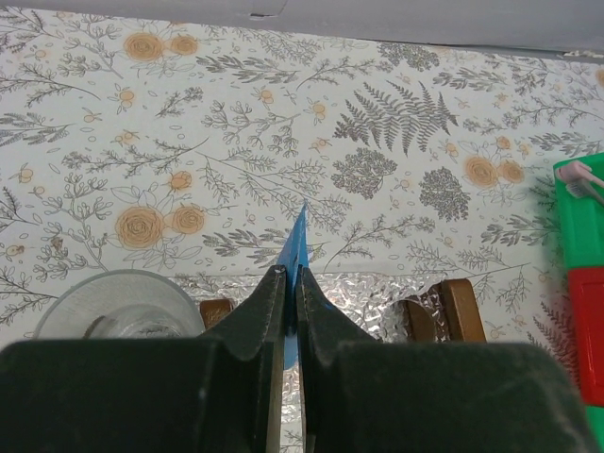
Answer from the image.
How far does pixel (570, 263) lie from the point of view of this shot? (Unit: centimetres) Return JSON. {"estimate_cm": 35.5}
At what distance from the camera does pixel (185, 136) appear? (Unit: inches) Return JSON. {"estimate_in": 14.0}
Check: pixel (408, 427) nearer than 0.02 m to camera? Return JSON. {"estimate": false}
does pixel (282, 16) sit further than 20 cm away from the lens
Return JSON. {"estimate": true}
